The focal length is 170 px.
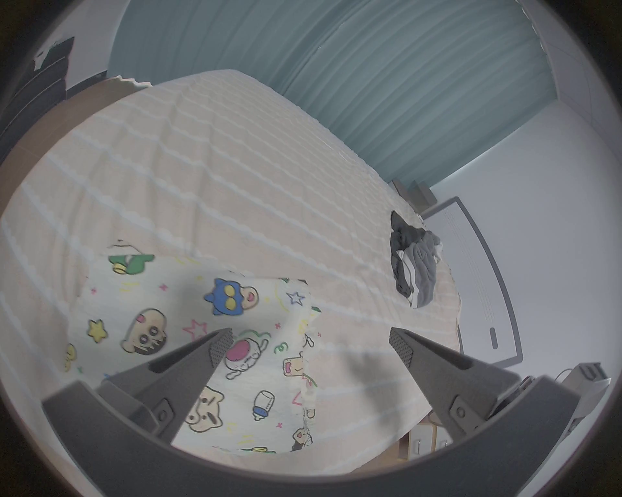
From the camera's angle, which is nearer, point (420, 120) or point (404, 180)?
point (420, 120)

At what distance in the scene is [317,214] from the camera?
1.389 ft

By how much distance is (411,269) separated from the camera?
0.553 meters

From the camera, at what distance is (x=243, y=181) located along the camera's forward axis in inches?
12.47

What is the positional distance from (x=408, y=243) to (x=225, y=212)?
0.668 metres

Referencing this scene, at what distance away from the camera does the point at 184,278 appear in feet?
0.494

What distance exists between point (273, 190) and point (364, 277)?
317mm

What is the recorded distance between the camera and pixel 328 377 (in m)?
0.241

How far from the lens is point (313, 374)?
23.0cm

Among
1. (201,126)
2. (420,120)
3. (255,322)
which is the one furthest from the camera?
(420,120)

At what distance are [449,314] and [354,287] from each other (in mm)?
864

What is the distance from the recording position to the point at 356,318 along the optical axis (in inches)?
13.59

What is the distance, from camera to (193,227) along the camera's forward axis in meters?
0.217

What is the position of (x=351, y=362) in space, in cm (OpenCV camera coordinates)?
(7.9, 22.2, 28.4)

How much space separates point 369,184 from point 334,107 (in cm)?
70.0

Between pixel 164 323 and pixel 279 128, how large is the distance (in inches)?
26.02

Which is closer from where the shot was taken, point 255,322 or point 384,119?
point 255,322

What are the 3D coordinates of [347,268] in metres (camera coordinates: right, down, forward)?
(0.089, 0.048, 0.402)

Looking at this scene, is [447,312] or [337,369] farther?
[447,312]

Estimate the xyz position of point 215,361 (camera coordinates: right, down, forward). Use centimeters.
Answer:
(-5.3, 6.4, 7.5)

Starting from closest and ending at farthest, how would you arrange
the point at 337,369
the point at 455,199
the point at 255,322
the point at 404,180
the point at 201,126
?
the point at 255,322 → the point at 337,369 → the point at 201,126 → the point at 455,199 → the point at 404,180

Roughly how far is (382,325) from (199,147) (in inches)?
23.64

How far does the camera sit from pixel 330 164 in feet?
2.127
